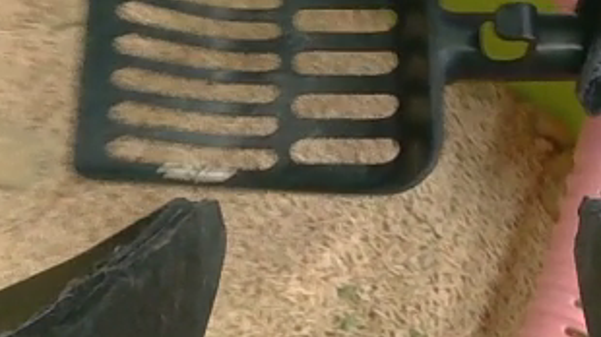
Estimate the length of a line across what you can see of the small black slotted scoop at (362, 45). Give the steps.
Physical size: about 15.7 cm
Opposite edges: (86, 45), (582, 45)
Apparent size = 582 - 86 = 496 px
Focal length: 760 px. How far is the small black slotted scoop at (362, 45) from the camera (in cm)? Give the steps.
Depth = focal length * physical size / apparent size = 760 * 15.7 / 496 = 24.1 cm
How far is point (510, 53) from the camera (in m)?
0.25
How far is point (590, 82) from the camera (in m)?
0.24
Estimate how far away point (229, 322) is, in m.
0.32
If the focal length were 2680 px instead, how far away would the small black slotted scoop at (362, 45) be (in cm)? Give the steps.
Depth = focal length * physical size / apparent size = 2680 * 15.7 / 496 = 84.8 cm
